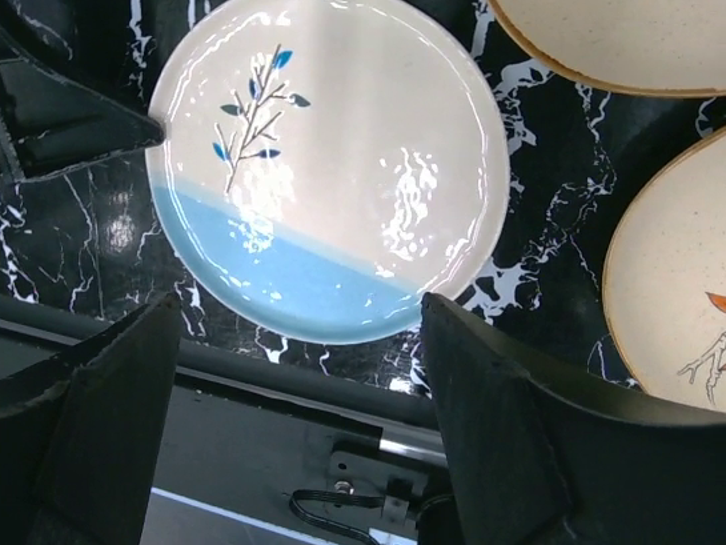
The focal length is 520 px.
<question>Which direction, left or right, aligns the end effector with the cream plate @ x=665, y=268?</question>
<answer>Right.</answer>
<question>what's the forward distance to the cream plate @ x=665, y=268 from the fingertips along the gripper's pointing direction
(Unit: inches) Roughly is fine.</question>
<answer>3 inches.</answer>
